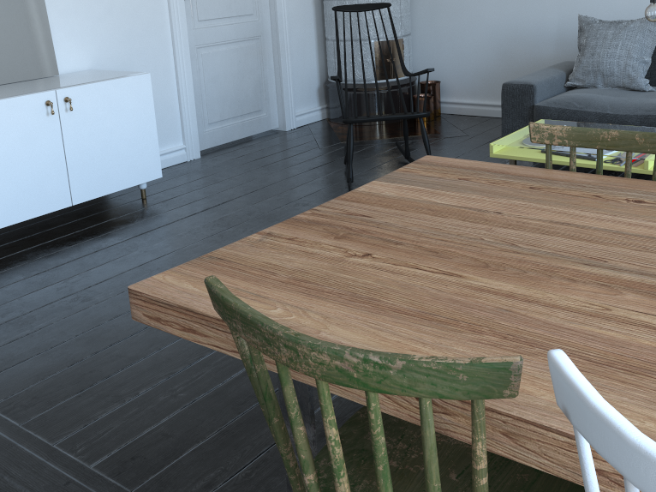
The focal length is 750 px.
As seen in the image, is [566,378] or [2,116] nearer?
[566,378]

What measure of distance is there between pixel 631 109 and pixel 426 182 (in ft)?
9.42

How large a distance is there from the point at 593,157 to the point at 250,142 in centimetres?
299

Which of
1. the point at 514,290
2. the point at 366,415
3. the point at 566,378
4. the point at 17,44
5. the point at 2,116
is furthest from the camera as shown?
the point at 17,44

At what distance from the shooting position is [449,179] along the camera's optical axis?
1.84m

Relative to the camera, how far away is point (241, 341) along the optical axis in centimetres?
107

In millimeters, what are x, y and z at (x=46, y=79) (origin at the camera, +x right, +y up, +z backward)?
(-3081, 1815, -8098)

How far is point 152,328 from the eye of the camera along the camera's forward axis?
9.26 ft

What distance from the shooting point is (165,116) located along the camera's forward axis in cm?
502

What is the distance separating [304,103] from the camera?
6.12 metres

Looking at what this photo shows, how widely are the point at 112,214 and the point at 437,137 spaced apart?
242cm

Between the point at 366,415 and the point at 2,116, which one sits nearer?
the point at 366,415

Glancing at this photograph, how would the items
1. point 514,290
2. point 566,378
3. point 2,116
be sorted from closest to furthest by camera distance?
point 566,378 → point 514,290 → point 2,116

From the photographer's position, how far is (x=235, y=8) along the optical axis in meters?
5.39

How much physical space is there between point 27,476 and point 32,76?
2751 millimetres

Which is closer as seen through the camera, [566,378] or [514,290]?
[566,378]

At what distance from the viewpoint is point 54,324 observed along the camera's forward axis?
291 cm

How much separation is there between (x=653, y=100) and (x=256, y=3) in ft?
9.58

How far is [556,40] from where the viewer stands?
5457 millimetres

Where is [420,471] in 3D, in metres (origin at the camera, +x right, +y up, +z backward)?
(0.15, -0.36, -1.26)

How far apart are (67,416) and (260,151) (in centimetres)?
328

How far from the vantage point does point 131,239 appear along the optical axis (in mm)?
3759

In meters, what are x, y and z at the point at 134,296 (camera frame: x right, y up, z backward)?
(-0.34, -0.08, -1.33)
